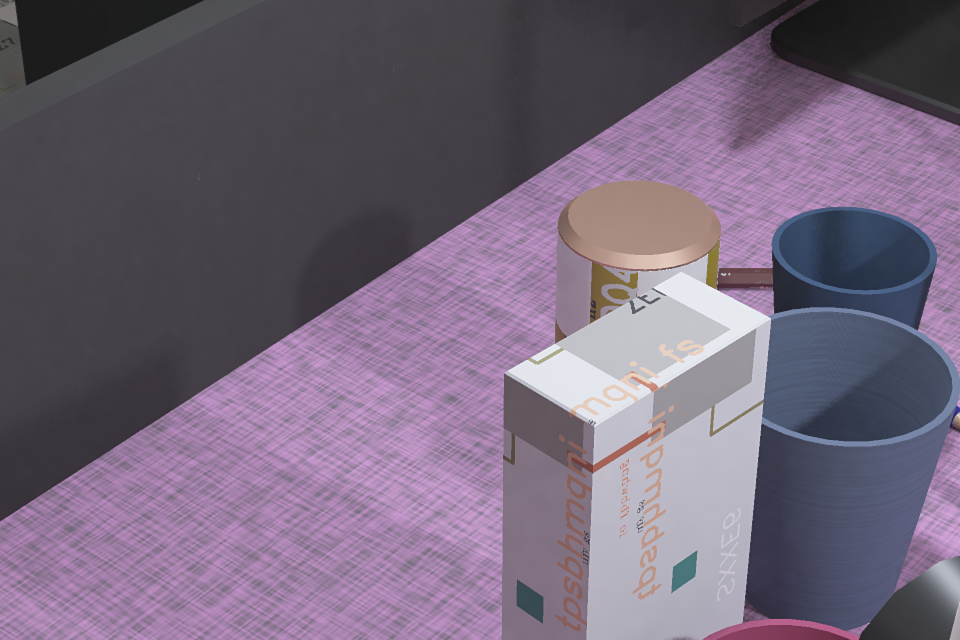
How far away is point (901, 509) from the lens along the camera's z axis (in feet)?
2.60

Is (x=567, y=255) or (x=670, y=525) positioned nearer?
(x=670, y=525)

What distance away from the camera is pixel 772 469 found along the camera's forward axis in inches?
30.84

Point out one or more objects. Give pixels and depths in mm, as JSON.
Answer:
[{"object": "cup", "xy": [843, 491], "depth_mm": 777}]

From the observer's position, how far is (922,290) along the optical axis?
867 mm

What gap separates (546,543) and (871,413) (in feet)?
0.67

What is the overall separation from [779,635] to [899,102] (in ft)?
1.75

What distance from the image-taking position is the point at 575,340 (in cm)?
69.0

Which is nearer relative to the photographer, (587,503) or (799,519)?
(587,503)

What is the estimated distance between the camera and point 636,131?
1.16m

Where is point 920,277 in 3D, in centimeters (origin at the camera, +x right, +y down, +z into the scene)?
(18.0, -1.7, 86.3)

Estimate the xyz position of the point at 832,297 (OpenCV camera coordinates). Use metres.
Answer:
(0.143, -0.009, 0.858)

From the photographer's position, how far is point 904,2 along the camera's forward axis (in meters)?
1.27

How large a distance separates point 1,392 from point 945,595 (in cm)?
43.6

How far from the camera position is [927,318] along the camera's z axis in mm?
1011

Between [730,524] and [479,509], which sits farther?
[479,509]

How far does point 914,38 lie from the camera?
1234mm

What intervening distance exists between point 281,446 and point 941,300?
1.087 feet
